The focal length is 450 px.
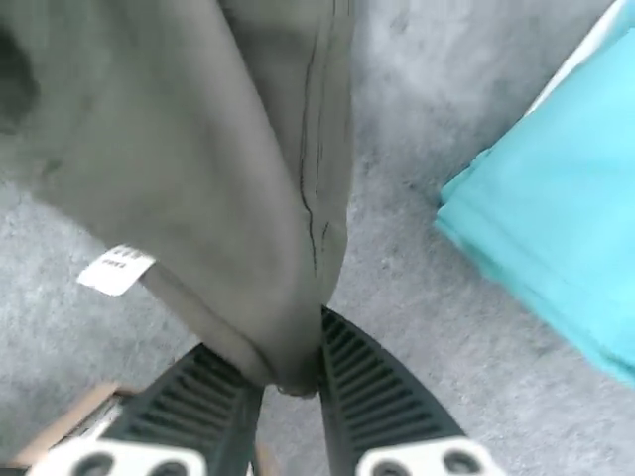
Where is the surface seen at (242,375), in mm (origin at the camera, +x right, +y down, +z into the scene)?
(-19, 31, 103)

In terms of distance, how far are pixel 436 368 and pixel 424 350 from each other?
1.3cm

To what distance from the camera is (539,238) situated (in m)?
0.19

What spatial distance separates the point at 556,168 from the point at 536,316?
0.10m

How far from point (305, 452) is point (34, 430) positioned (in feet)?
0.44

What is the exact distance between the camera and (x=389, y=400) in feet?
0.30

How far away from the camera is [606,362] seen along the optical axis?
8.08 inches

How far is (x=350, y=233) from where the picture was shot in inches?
8.76

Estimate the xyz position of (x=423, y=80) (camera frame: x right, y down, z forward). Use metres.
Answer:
(0.046, -0.076, 0.214)

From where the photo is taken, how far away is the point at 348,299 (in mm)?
229

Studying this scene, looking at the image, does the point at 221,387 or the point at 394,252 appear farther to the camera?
the point at 394,252

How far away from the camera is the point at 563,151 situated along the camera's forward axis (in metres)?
0.19

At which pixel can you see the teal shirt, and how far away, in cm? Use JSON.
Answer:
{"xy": [556, 218], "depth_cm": 19.2}

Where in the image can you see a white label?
[116, 270]

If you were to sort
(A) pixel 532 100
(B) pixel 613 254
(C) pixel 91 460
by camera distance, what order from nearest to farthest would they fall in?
1. (C) pixel 91 460
2. (B) pixel 613 254
3. (A) pixel 532 100

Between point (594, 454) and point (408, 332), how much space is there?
0.15 metres

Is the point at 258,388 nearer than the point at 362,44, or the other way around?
the point at 258,388

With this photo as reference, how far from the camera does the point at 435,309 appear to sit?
23.7cm

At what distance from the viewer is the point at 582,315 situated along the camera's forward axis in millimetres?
201
